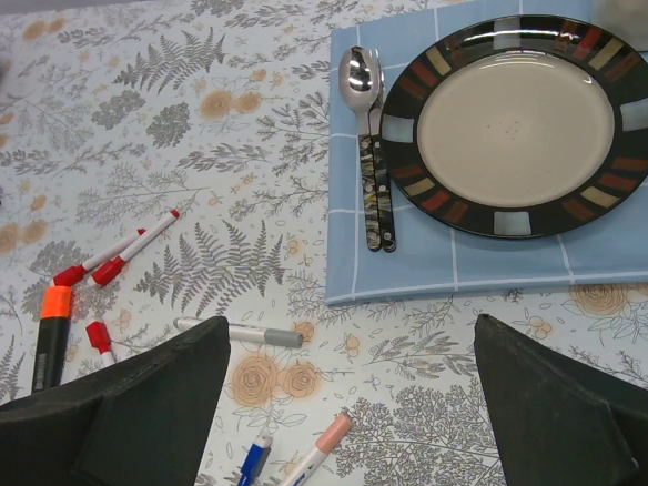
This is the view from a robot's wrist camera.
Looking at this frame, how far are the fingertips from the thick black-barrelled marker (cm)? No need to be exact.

39 centimetres

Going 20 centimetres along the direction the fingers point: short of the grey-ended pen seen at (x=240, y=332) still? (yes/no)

no

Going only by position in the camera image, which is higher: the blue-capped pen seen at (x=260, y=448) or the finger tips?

the finger tips

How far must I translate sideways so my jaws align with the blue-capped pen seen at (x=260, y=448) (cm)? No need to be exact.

left 7 centimetres

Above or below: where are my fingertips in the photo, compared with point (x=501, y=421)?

above

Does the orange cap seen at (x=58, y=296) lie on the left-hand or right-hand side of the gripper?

left

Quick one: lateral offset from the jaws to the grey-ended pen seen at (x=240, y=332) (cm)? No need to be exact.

left 10 centimetres

